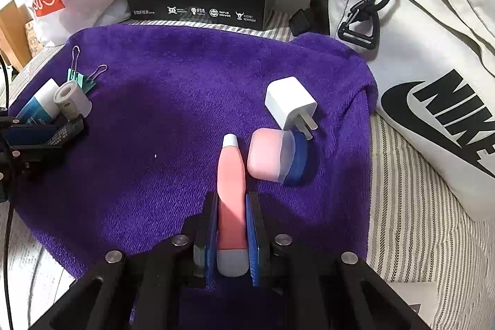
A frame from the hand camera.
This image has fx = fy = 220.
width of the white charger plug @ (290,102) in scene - 1.7 inches
